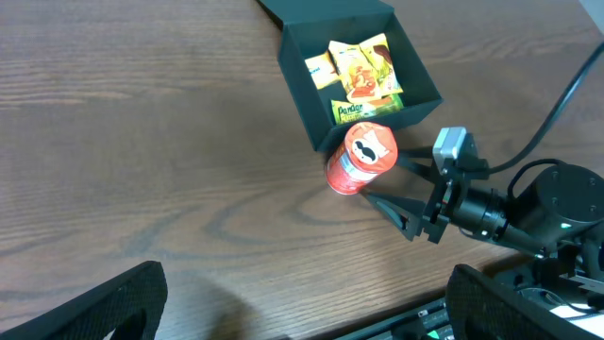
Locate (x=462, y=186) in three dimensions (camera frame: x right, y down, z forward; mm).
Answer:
(173, 18, 333)

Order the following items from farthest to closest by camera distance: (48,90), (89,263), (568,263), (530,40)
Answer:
(530,40) > (48,90) > (89,263) > (568,263)

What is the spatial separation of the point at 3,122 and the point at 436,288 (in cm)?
63.1

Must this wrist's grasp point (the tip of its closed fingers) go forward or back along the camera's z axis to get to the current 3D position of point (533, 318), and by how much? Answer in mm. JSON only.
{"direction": "back", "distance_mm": 34}

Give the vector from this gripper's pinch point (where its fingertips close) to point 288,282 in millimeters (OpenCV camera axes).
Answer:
(-20, 114, 307)

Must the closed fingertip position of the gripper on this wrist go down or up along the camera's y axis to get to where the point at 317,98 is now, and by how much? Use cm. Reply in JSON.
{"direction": "up", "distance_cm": 13.2}

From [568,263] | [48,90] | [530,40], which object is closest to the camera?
[568,263]

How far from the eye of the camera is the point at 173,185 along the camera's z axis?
413mm

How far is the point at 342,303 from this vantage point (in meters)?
0.41

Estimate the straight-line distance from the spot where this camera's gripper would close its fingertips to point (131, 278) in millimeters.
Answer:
47

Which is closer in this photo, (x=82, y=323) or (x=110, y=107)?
(x=82, y=323)

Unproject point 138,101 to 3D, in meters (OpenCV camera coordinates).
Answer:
(-0.242, -0.100, 0.444)

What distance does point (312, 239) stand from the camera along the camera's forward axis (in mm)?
429

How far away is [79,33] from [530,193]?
24.63 inches

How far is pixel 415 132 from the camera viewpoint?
533mm

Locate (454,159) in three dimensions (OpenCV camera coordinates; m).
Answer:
(0.155, -0.011, 0.315)

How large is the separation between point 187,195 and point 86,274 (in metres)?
0.14

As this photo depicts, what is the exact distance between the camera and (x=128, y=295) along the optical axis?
3.03 inches

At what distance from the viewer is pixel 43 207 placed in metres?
0.37

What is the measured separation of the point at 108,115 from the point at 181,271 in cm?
24.2

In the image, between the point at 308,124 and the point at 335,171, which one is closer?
the point at 335,171

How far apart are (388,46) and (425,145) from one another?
185mm

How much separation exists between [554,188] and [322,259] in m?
0.27

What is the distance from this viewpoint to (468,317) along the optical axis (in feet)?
0.27

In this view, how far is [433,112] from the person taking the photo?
558mm

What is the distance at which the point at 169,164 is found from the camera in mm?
422
